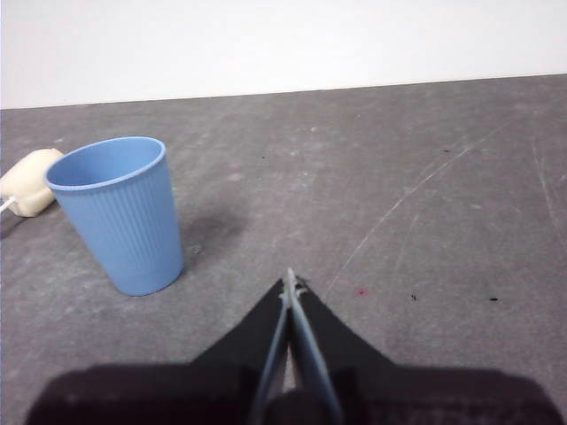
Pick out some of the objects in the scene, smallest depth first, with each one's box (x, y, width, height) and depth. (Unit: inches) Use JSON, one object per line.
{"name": "blue plastic cup", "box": [45, 136, 138, 160], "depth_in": 10.2}
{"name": "beige plastic object", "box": [0, 149, 63, 68], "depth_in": 16.7}

